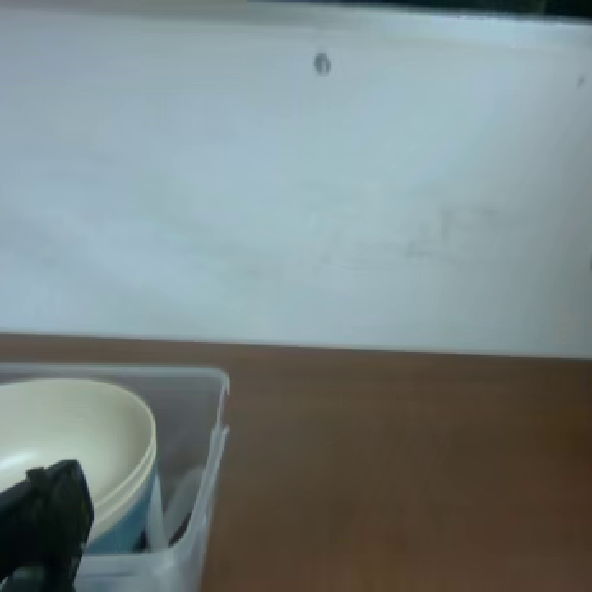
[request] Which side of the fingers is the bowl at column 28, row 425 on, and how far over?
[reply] Roughly 0.244 metres to the left for the bowl at column 28, row 425.
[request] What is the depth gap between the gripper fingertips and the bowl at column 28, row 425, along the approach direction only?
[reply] Around 0.252 metres to go.
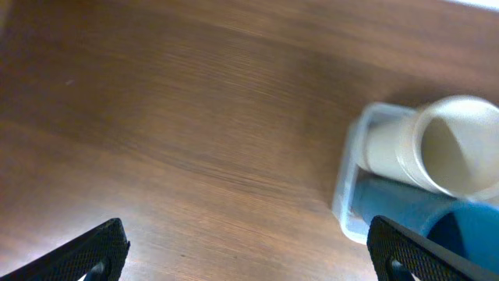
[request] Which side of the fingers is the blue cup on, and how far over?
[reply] Roughly 0.216 metres to the right for the blue cup.
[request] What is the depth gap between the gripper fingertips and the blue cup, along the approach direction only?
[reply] Around 0.125 metres to go.
